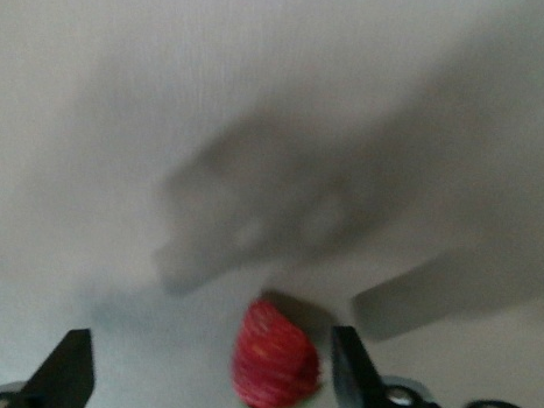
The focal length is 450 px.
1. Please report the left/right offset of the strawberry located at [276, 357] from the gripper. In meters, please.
Probably 0.022 meters right.
